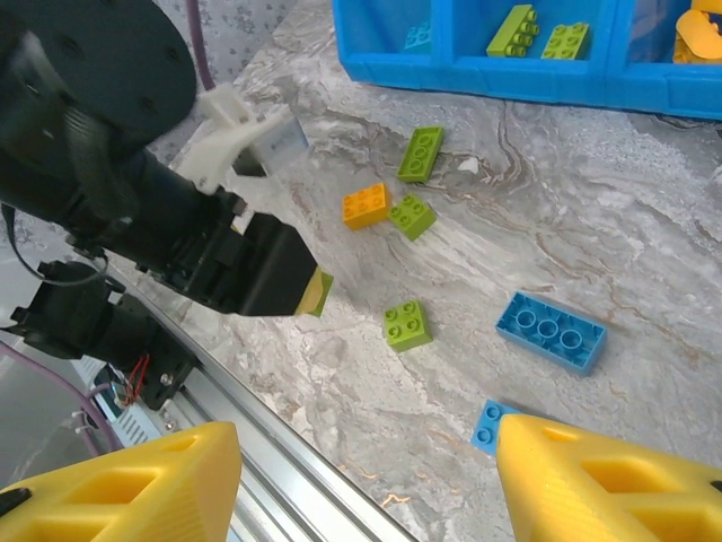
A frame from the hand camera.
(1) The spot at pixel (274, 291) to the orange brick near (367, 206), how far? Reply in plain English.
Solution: Close to 20.0 cm.
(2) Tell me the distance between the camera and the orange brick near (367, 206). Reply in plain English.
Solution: That's 43.3 cm.
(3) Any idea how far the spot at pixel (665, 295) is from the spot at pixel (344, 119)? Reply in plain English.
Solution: About 40.4 cm.
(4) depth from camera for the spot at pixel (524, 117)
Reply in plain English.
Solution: Depth: 41.8 cm.
